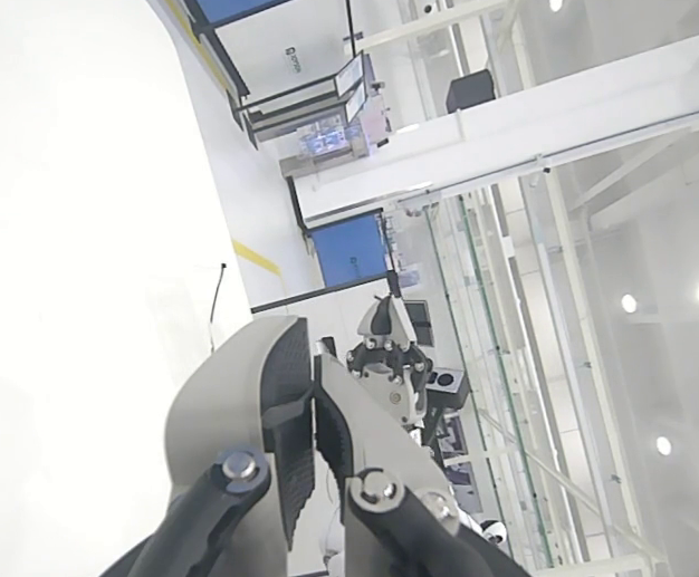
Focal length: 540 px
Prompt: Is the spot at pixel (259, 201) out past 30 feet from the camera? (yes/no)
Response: no

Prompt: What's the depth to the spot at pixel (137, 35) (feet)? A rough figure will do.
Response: 2 feet

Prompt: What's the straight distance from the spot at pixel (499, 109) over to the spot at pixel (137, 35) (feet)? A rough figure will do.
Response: 13 feet

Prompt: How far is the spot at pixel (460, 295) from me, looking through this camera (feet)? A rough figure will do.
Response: 18 feet

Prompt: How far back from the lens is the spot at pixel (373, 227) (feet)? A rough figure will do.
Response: 16 feet

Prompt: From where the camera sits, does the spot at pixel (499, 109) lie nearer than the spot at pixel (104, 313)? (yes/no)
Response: no

